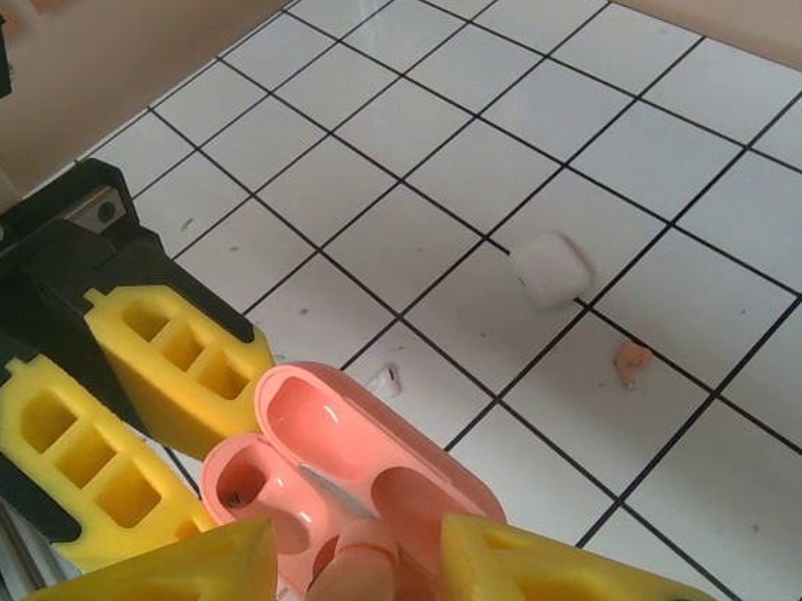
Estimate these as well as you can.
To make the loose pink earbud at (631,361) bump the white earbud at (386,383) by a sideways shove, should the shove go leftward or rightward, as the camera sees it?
leftward
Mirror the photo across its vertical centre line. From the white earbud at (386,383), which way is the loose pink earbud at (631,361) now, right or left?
left
